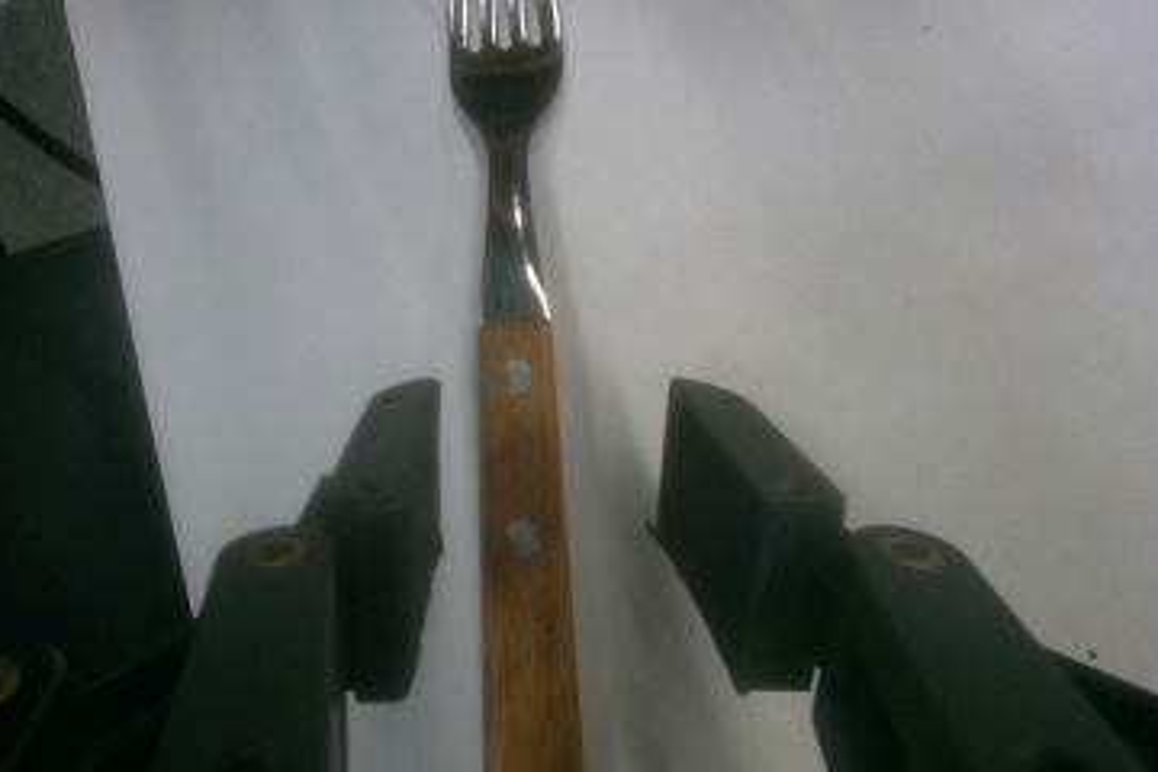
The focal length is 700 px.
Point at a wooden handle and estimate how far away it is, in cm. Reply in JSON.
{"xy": [532, 735], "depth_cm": 10.8}
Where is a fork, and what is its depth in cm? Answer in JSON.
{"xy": [532, 545], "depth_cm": 11.4}
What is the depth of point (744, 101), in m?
0.14
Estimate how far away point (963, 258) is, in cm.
12.8
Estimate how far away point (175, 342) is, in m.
0.14
